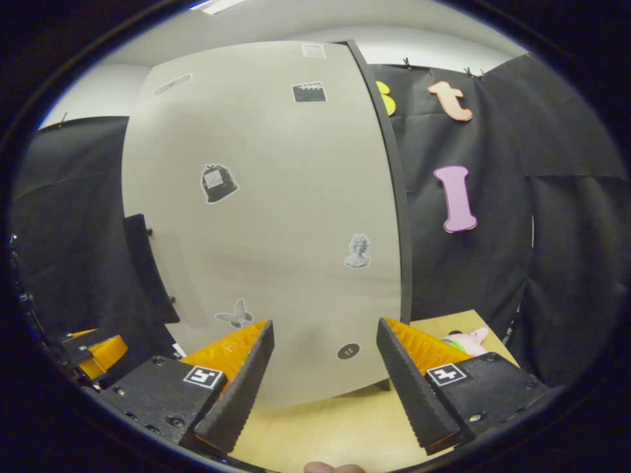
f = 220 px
How much distance separates the camera from point (486, 161)? [centimeters] The camera is 64.5 centimeters from point (486, 161).
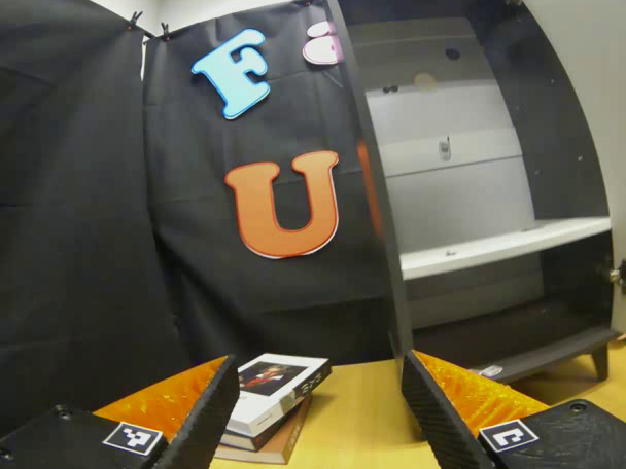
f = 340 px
How much distance separates the camera from the table seen at (371, 427)? [centimeters] The camera is 47.7 centimeters from the table seen at (371, 427).
